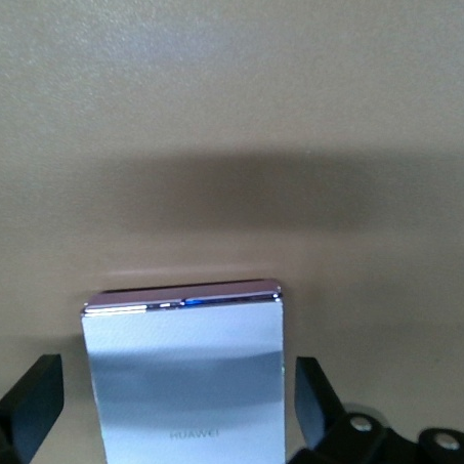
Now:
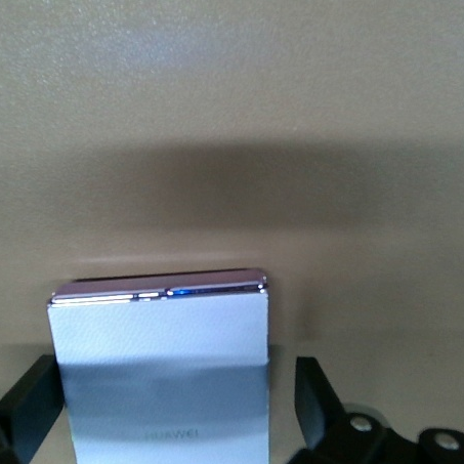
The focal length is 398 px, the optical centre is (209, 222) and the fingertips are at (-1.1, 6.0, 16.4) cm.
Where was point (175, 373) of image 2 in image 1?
[197, 374]
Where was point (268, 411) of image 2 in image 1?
[284, 405]
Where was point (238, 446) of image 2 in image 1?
[256, 436]
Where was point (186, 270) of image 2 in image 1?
[208, 281]
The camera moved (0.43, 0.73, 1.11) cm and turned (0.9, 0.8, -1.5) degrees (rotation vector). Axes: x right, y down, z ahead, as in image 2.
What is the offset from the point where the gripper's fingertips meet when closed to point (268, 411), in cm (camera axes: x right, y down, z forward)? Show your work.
Match in image 1: (284, 405)
Lens distortion: small
Corrected for the turn = (284, 405) rotated by (-0.9, -0.8, 1.5) degrees = (274, 414)
Parallax in x = 274 - 268 = 6 px, too small to triangulate
Depth ~ 14.8 cm
Right of the camera = (x - centre x) * depth / focal length = (268 - 209) * 14.8 / 398 = 2.2 cm
Down from the camera = (y - centre y) * depth / focal length = (411 - 222) * 14.8 / 398 = 7.0 cm
Offset = (right, down, depth) - fingertips = (2.2, 7.0, 14.8) - (-1.1, 6.0, 16.4) = (3.3, 1.0, -1.6) cm
Between the fingers? maybe
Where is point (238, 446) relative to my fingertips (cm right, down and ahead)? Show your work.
Match in image 1: (256, 436)
Lens distortion: small
Corrected for the turn = (256, 436) rotated by (-0.9, -0.8, 1.5) degrees = (245, 445)
Parallax in x = 245 - 238 = 7 px, too small to triangulate
Depth ~ 15.0 cm
Right of the camera = (x - centre x) * depth / focal length = (238 - 209) * 15.0 / 398 = 1.1 cm
Down from the camera = (y - centre y) * depth / focal length = (446 - 222) * 15.0 / 398 = 8.4 cm
Offset = (right, down, depth) - fingertips = (1.1, 8.4, 15.0) - (-1.1, 6.0, 16.4) = (2.2, 2.4, -1.4) cm
Between the fingers? no
